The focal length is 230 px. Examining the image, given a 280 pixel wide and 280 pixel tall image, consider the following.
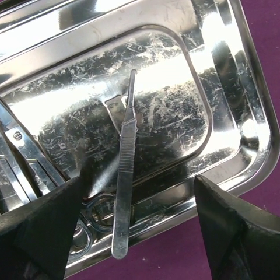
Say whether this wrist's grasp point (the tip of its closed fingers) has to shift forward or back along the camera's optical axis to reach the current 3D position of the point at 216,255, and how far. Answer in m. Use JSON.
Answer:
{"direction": "back", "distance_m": 0.045}

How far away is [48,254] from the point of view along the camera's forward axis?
0.098m

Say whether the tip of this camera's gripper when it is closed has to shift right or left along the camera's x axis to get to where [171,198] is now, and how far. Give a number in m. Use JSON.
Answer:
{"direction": "right", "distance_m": 0.023}

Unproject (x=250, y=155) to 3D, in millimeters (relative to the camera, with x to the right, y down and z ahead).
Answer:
(78, 10, 156)

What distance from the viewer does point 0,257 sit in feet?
0.219

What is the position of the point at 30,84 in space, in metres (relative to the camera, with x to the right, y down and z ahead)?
(-0.066, -0.034, 0.141)

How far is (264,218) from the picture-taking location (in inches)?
3.04

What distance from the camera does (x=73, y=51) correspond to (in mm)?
139

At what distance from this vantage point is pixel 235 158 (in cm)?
15.7

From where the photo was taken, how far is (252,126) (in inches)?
6.00

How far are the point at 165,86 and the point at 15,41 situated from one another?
9.3 centimetres

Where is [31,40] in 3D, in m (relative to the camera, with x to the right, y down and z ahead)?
(-0.063, -0.059, 0.136)

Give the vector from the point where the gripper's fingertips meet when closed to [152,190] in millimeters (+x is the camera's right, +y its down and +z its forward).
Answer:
(9, 9, 9)

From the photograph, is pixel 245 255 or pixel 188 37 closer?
pixel 245 255

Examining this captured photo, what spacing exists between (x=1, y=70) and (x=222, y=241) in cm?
15.1

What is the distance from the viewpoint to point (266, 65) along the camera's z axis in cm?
15.0

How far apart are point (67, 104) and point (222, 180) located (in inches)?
4.59

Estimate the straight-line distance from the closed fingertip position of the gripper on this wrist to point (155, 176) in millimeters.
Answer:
14

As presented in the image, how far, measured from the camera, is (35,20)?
13.4cm

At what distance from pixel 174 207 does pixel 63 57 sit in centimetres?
12.2

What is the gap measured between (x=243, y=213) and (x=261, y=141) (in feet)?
0.289

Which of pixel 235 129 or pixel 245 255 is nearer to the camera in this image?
pixel 245 255

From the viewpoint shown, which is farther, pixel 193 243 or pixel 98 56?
pixel 193 243

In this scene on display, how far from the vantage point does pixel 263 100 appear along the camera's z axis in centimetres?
14.7

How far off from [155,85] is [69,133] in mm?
63

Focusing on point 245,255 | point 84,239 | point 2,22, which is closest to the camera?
point 245,255

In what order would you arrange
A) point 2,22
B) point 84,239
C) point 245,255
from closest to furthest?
point 245,255
point 2,22
point 84,239
